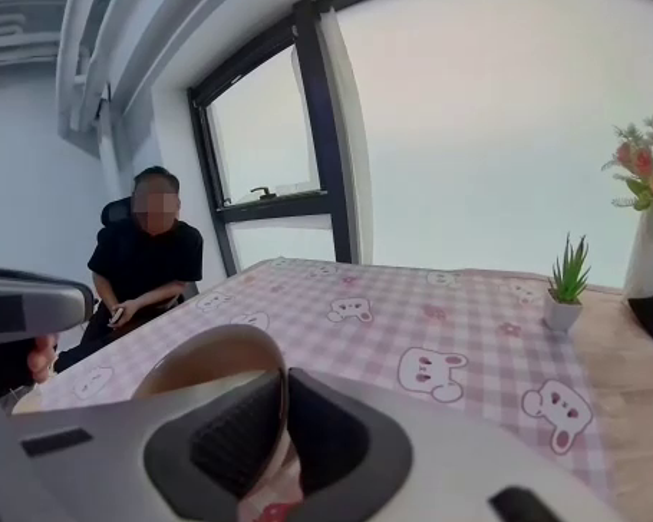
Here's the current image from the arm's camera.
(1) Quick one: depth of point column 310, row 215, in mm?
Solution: It's roughly 1049 millimetres from the lens.
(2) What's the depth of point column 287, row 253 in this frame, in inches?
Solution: 48 inches.
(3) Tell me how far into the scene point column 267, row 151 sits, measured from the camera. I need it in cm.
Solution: I'd estimate 108 centimetres.
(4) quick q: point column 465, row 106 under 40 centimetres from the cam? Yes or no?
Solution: No
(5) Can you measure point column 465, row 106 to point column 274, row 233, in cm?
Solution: Roughly 106 centimetres in a straight line.
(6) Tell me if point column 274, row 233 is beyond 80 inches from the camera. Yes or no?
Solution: No
